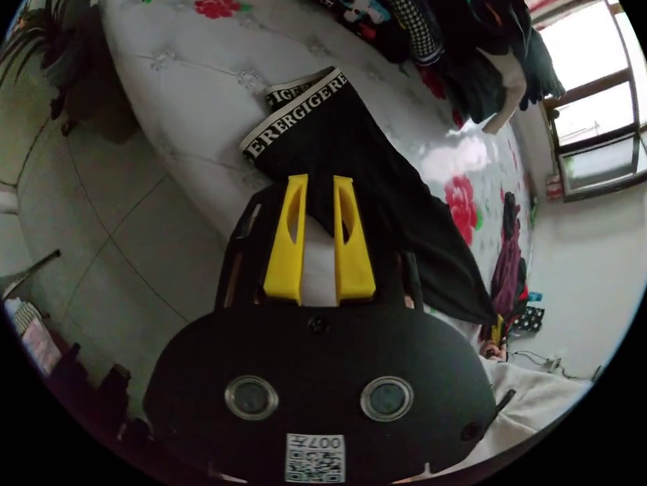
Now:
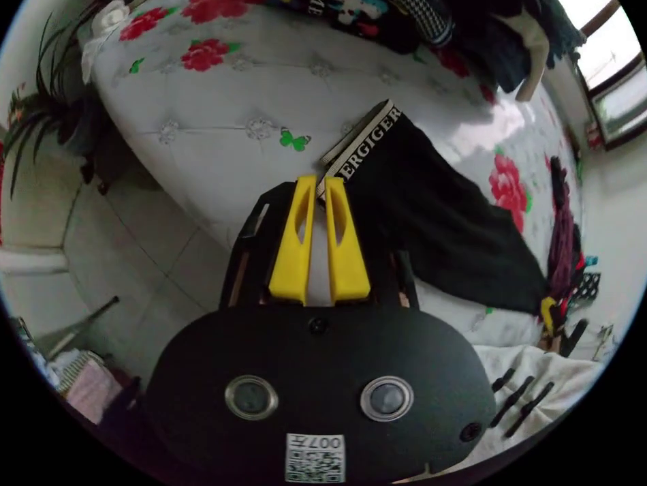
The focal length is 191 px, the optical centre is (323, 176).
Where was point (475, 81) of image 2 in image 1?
[448, 104]
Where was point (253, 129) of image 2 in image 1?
[244, 78]
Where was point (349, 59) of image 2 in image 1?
[343, 50]
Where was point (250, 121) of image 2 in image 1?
[243, 71]
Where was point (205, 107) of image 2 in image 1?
[204, 48]
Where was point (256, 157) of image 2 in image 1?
[239, 103]
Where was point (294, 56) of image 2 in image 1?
[297, 32]
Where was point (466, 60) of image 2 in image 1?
[445, 86]
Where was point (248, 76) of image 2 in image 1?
[251, 35]
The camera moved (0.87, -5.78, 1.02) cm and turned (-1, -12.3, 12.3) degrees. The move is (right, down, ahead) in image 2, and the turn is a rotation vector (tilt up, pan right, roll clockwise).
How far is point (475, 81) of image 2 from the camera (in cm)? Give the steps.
Same point in image 1: (448, 104)
Lens distortion: too large to triangulate
Depth by eye ≈ 43.2 cm
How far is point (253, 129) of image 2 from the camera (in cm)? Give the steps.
Same point in image 1: (244, 78)
Lens distortion: too large to triangulate
Depth by eye ≈ 25.2 cm
